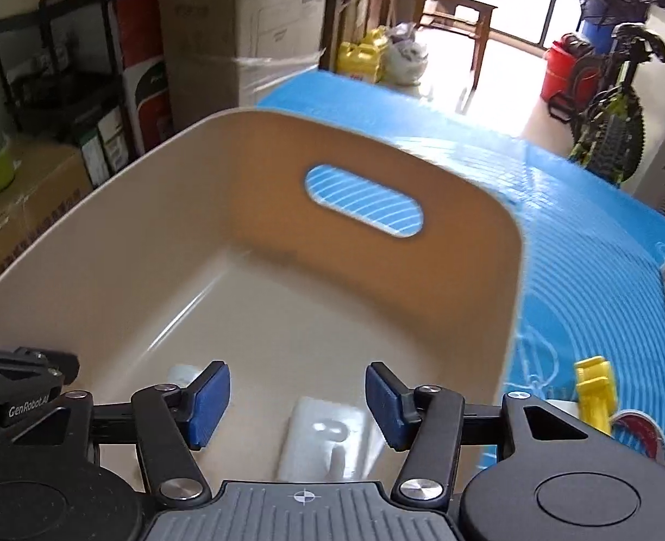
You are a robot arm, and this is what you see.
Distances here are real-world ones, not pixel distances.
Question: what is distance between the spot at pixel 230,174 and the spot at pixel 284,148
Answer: Somewhere around 4.1 centimetres.

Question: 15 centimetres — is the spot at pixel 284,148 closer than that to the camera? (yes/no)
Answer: no

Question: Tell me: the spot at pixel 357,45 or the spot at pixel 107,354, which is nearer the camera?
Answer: Going with the spot at pixel 107,354.

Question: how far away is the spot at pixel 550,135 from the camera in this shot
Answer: Its depth is about 152.3 centimetres.

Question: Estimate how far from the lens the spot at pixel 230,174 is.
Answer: The camera is 26.0 centimetres from the spot at pixel 230,174.

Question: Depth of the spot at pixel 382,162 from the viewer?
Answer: Close to 23.0 centimetres.

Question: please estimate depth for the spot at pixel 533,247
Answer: Its depth is about 35.7 centimetres.

